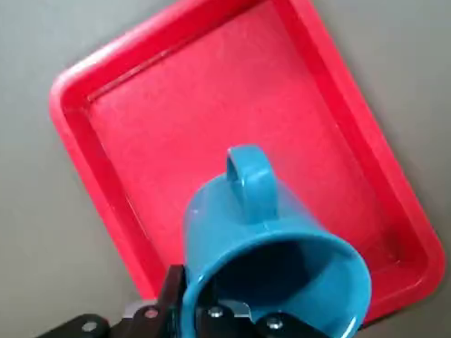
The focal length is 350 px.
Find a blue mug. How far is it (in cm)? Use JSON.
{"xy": [294, 277], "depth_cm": 17.6}
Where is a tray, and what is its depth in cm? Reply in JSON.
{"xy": [237, 64], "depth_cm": 34.3}
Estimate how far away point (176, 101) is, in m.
0.354
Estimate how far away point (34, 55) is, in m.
0.378
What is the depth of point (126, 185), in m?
0.366
